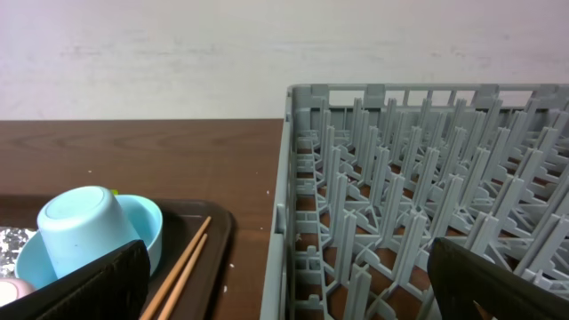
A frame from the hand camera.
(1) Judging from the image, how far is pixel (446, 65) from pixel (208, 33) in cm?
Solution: ~45.3 cm
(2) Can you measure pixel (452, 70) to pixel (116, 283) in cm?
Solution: ~63.3 cm
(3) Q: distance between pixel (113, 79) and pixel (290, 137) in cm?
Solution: ~45.1 cm
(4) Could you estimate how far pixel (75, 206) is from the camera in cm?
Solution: ~24.1 cm
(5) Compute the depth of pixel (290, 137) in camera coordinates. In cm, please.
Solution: ~33.8 cm
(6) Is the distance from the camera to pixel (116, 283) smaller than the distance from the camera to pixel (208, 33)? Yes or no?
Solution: yes
